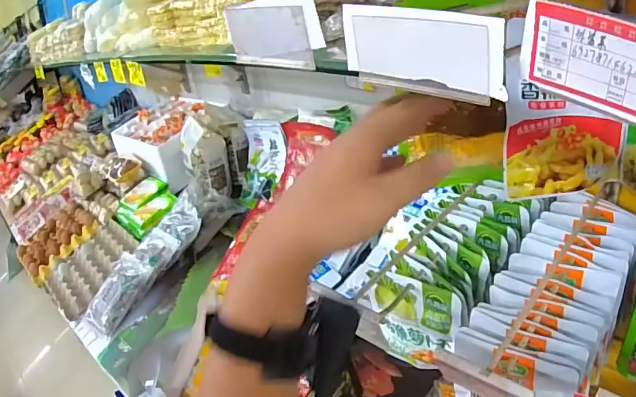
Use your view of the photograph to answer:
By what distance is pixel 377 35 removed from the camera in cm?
24.0

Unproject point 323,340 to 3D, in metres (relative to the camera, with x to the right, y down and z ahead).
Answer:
(0.001, 0.099, 0.342)

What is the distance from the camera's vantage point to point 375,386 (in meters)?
0.783

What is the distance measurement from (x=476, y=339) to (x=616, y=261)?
170 mm

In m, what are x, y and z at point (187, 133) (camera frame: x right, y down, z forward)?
(-0.409, -0.203, 1.454)

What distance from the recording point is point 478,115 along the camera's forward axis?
0.502 m

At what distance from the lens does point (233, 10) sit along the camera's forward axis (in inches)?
12.12

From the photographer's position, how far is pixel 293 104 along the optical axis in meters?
1.302

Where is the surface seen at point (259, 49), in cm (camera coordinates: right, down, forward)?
(-4.5, -9.6, 31.4)

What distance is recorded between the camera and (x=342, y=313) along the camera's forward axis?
345mm

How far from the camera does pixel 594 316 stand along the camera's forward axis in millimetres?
372

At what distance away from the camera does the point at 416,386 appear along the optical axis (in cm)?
76.4

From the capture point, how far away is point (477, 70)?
0.675 feet
